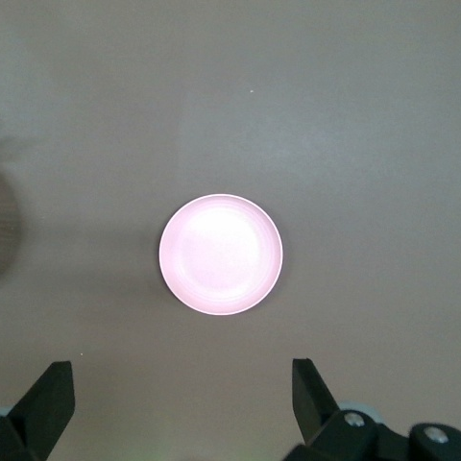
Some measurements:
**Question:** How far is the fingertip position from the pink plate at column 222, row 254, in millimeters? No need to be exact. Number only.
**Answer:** 449

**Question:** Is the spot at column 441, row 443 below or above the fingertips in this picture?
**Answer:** below

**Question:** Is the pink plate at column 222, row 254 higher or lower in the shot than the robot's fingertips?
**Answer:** higher

